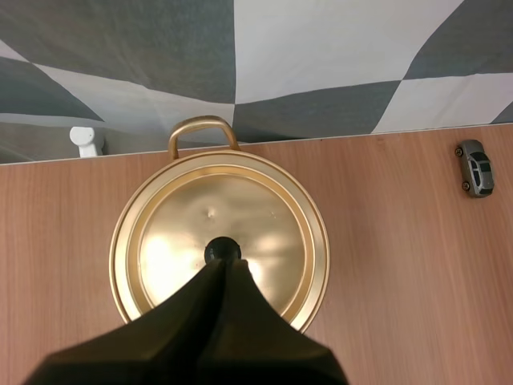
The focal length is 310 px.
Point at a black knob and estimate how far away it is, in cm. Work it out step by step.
Position in the image: (222, 251)
Edges: (204, 250), (239, 249)
Size in pixels = sqrt((239 - 204)**2 + (250 - 249)**2) = 35 px
Real size ~ 2.6 cm
Distance = focal length * real size / size in pixels = 310 * 2.6 / 35 = 23.0 cm
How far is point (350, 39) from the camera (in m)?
0.230
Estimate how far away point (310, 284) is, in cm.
25.4
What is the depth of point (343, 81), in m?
0.273
